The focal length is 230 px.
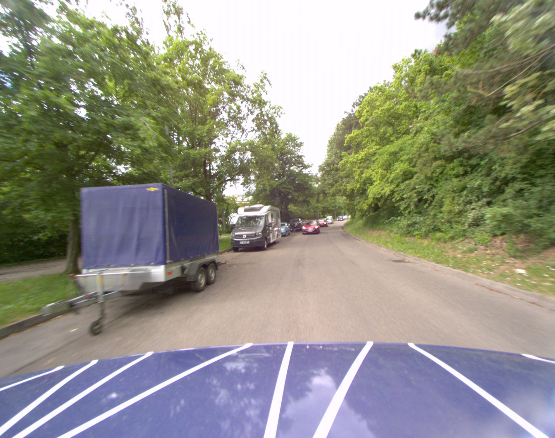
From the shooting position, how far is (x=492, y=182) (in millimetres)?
8036

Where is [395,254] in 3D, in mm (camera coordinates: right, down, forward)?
(4995, 1519, 9620)

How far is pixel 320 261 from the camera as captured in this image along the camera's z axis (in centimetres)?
966

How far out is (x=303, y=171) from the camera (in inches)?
1464

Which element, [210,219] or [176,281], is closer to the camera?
[176,281]

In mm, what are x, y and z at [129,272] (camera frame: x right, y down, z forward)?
(-2717, 982, 4463)

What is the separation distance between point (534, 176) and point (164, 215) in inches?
389

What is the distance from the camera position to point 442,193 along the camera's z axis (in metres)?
9.11

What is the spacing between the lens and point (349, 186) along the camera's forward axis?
18.4 m

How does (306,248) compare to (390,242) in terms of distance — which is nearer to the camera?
(390,242)

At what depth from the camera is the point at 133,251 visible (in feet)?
14.7

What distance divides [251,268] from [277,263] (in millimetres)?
1325

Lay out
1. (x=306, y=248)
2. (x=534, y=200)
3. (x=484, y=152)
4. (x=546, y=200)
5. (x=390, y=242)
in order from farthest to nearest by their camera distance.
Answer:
(x=306, y=248) > (x=390, y=242) > (x=534, y=200) > (x=546, y=200) > (x=484, y=152)

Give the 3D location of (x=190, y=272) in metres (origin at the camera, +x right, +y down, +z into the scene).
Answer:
(-1.99, 1.23, 5.45)

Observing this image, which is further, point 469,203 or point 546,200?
point 469,203

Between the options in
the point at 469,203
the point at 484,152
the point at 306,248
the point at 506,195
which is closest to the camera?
the point at 484,152

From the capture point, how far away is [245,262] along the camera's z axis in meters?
10.5

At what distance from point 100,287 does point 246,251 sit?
10.8 m

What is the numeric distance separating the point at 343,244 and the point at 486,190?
870 centimetres

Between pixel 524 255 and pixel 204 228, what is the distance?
8.23 metres

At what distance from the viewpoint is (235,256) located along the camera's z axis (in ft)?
42.0

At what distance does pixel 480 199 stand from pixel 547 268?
4098 millimetres

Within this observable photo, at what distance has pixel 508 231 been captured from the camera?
211 inches
